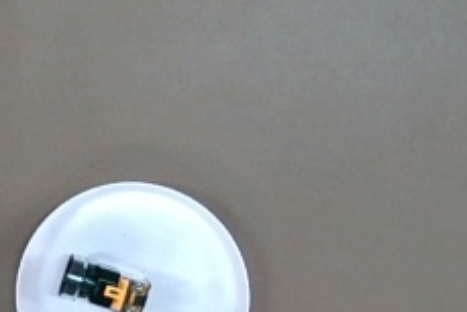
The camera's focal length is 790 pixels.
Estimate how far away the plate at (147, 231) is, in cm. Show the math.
Real size ≈ 18.5 cm
Opposite edges: (17, 296), (249, 296)
Apparent size = 249 - 17 = 232 px
Distance from the camera = focal length · real size / apparent size = 790 · 18.5 / 232 = 63.0 cm
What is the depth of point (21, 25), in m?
0.612
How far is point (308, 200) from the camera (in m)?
0.619
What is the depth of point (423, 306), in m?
0.627
